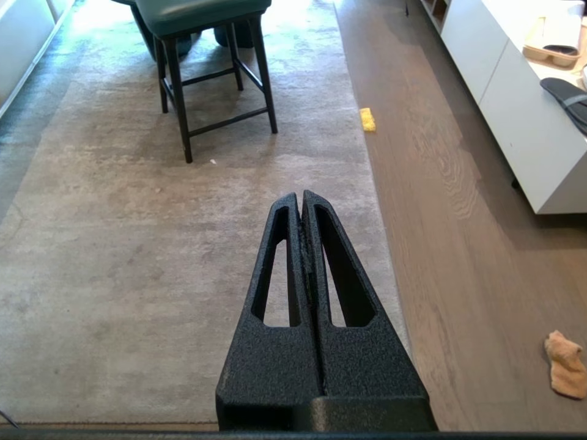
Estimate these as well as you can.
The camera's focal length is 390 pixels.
The cloth — real length? 0.17 meters
Tell me the distance from the viewpoint to the cloth. 1.06 meters
Please compute the straight-line distance between the rug and the cloth. 1.35 meters
